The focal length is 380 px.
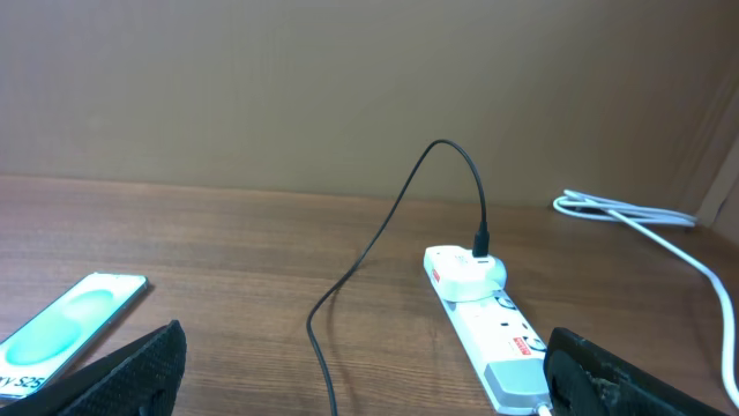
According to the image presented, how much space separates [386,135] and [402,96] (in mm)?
65

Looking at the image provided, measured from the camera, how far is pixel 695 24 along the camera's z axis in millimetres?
510

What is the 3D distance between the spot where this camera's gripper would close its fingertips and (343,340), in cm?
26.0

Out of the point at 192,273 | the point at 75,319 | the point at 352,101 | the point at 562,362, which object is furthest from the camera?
the point at 352,101

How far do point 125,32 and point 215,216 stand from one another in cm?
30.1

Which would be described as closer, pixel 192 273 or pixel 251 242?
pixel 192 273

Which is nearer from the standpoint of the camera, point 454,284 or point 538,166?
point 454,284

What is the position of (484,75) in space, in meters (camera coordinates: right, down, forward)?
(0.175, -0.193, 0.551)

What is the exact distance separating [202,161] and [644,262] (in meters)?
0.673

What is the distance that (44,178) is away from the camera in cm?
63.8

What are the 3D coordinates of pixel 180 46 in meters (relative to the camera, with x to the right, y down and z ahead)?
(-0.274, -0.236, 0.549)

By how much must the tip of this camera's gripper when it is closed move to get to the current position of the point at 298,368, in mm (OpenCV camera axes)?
(-56, 98, 214)

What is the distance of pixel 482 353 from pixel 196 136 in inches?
20.96

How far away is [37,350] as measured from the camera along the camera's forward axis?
0.299 m

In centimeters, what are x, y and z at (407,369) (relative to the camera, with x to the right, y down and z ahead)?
(3.4, 13.6, 31.3)

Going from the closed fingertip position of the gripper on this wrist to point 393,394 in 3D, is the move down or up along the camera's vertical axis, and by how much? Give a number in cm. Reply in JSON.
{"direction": "down", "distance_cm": 11.2}

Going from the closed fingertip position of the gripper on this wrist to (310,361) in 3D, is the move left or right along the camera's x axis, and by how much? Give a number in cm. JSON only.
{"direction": "left", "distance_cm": 4.7}

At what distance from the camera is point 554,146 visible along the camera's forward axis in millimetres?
592

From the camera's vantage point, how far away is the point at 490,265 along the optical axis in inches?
14.19

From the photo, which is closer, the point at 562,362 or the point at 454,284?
the point at 562,362

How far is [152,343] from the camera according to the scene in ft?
0.264

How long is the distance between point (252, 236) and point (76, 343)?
0.221 meters

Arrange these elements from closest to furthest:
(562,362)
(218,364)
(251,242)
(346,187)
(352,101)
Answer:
(562,362) → (218,364) → (251,242) → (352,101) → (346,187)

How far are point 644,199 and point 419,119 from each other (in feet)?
1.334

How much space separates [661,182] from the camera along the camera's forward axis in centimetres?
60.9

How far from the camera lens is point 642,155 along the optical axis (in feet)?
1.942

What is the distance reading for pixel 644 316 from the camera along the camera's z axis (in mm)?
393
